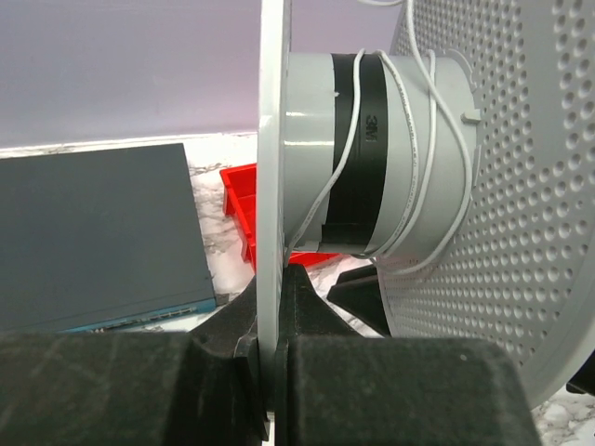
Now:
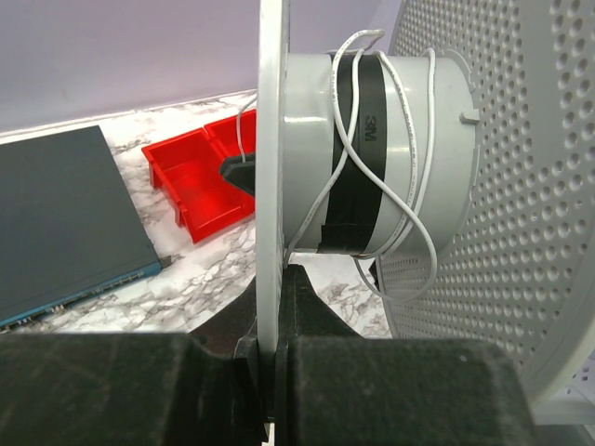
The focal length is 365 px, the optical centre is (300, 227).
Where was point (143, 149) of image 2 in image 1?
[221, 171]
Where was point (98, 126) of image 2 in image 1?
[181, 144]
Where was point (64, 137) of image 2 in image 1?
[147, 150]
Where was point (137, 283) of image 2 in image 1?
[187, 318]
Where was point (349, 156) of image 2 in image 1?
moved
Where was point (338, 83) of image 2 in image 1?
moved
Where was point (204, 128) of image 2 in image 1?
hidden
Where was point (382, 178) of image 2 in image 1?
moved
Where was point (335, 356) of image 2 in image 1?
on the gripper
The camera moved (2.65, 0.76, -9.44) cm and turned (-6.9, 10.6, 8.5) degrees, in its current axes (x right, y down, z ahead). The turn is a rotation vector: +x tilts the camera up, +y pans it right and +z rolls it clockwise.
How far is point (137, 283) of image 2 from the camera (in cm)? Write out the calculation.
In image 1: (187, 318)
Lens distortion: small
Corrected for the turn = (187, 318) rotated by (6.9, -10.6, -8.5) degrees = (125, 299)
Shift in y = 299 - 283 = 16 px
Pixels from centre = 299 - 227 = 72 px
Depth = (focal length * move down - pixels from centre * move ahead) / shift = (365 * 0.76 - 72 * (-9.44)) / 16 = (277.4 - (-679.68)) / 16 = 957.08 / 16 = 59.8 cm
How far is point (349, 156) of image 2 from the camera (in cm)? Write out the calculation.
In image 1: it moved, so can't triangulate
Estimated depth ≈ 11.9 cm
